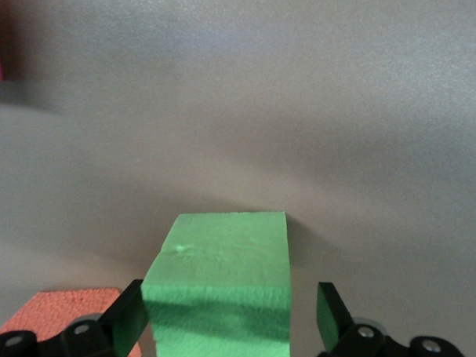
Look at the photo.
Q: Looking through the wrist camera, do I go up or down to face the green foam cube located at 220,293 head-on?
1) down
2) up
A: 2
